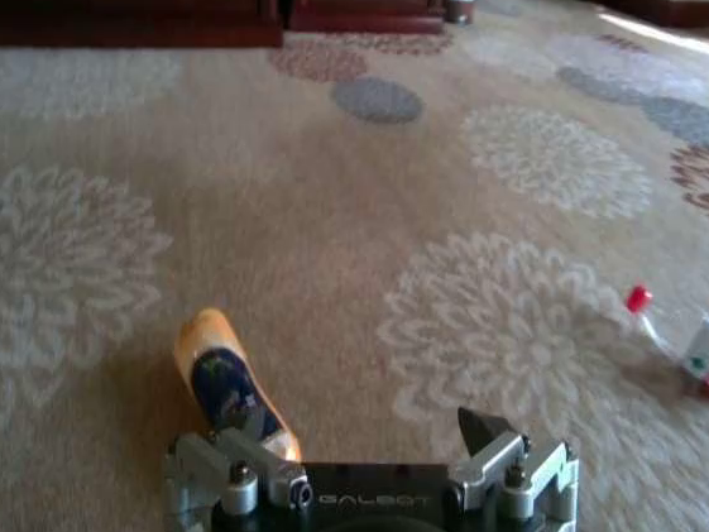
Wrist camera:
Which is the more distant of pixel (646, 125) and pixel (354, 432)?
Checking pixel (646, 125) against pixel (354, 432), the farther from the camera turns out to be pixel (646, 125).
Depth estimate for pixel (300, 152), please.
The depth of pixel (300, 152) is 82.9 centimetres.
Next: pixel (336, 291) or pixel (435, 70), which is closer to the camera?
Comparing how far pixel (336, 291) and pixel (435, 70) are from the camera, the nearer is pixel (336, 291).
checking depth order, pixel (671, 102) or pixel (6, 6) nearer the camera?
In the depth comparison of pixel (671, 102) and pixel (6, 6), the closer one is pixel (6, 6).
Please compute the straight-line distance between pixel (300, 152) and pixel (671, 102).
A string stretched from pixel (300, 152) to pixel (671, 102) would measure 125.4 centimetres.
